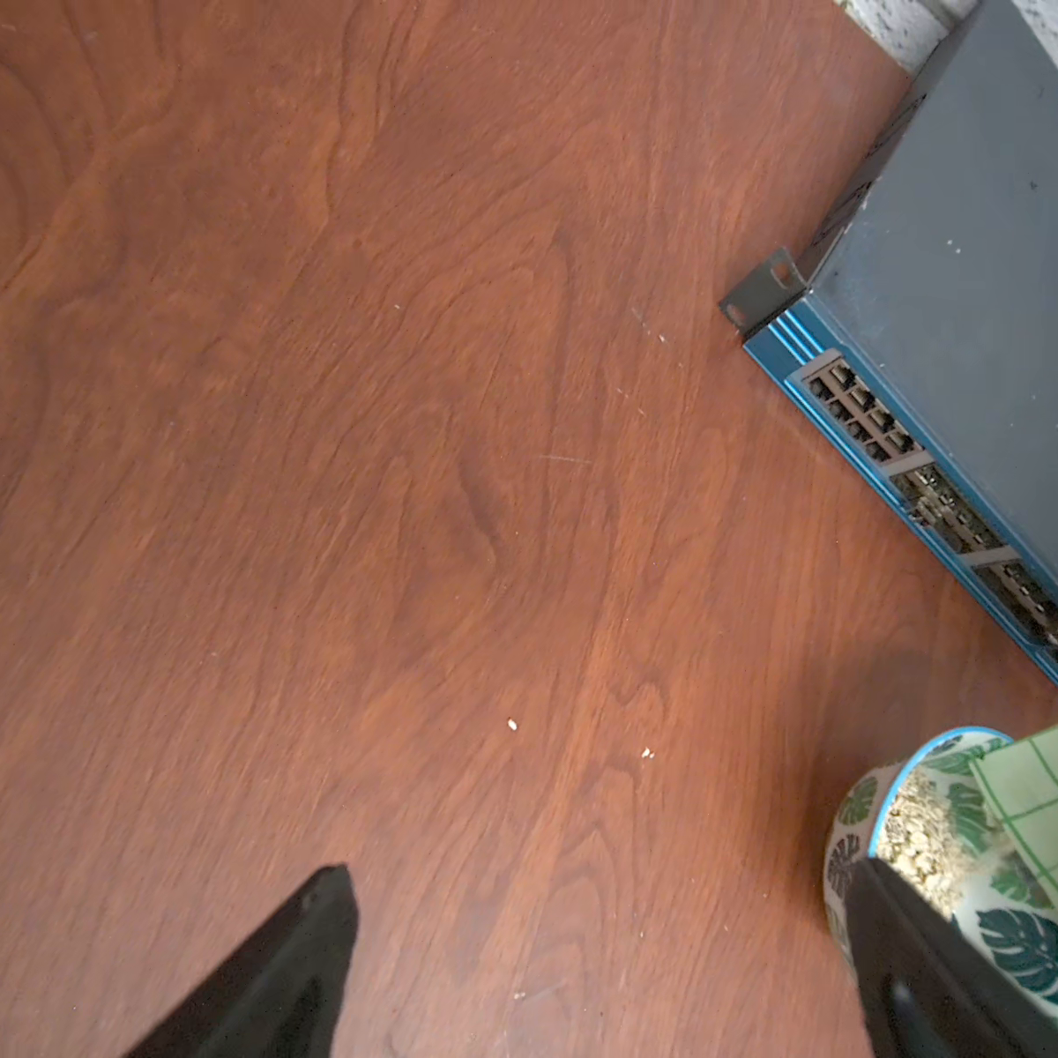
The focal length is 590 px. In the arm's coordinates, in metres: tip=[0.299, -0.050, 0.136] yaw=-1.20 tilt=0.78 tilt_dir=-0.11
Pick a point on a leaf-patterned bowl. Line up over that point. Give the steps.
Leaf-patterned bowl: pixel (1009, 923)
Going straight down, the gripper lands at: (461, 773)
Gap right in the image ~ 0.220 m
Gap up in the image ~ -0.064 m
Image right, in the arm's axes = (cos(yaw), sin(yaw)) = (cos(-1.20), sin(-1.20)) = (0.362, -0.932)
Image up, in the arm's axes = (-sin(yaw), cos(yaw)) = (0.932, 0.362)
Move = gap right * image right + gap up * image up = 0.220 * (0.362, -0.932) + (-0.064) * (0.932, 0.362) = (0.020, -0.228) m
Target = tip + move = (0.299, -0.050) + (0.020, -0.228) = (0.319, -0.278) m
Length of the move = sqrt(0.020**2 + (-0.228)**2) = 0.229 m
Lined up already (within 0.02 m)? 0.229 >= 0.02, so no
